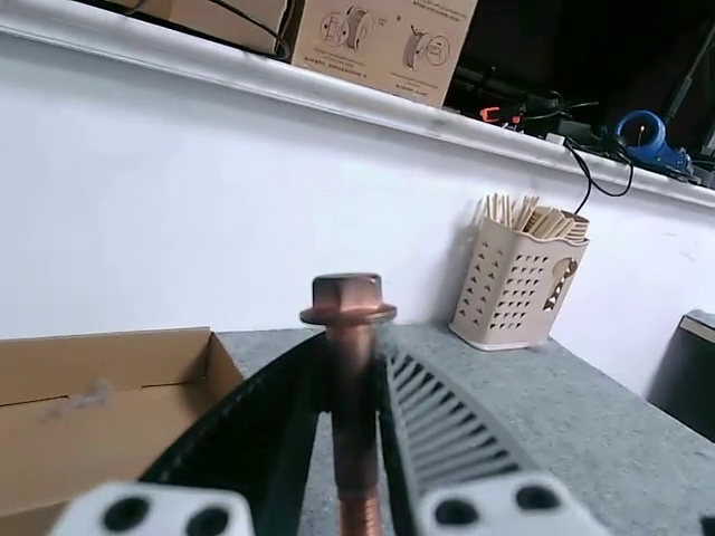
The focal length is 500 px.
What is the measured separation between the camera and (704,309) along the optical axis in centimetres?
113.8

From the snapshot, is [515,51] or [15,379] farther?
[515,51]

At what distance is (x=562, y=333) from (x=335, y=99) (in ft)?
1.912

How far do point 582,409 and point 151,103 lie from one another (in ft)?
1.715

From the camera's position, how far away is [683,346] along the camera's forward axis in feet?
3.737

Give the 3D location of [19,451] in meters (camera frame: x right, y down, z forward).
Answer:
(-0.208, 0.113, 0.311)

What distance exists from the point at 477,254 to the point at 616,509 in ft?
1.107

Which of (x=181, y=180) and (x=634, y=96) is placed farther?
(x=634, y=96)

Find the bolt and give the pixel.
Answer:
(352,414)

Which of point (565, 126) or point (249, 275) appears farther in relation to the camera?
point (565, 126)

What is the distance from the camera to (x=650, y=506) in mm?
418

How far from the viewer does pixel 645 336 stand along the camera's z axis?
3.363ft

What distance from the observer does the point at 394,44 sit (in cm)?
57.2

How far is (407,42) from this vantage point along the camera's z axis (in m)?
0.578

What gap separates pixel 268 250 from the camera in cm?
50.8

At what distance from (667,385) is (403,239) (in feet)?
3.049

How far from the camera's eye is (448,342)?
63.5cm

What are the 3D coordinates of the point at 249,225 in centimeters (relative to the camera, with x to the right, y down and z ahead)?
(-10.4, -4.2, 48.7)
